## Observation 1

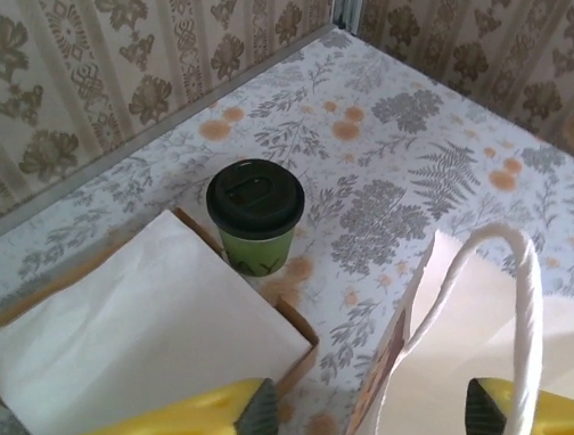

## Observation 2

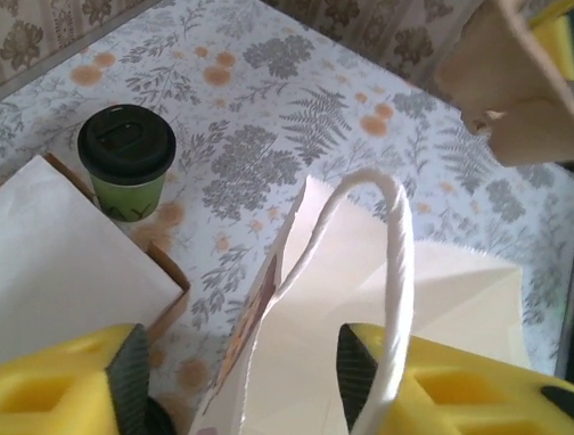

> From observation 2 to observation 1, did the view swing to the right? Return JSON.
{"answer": "no"}
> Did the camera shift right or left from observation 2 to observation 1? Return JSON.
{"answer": "left"}
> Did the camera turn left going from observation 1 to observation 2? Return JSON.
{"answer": "no"}
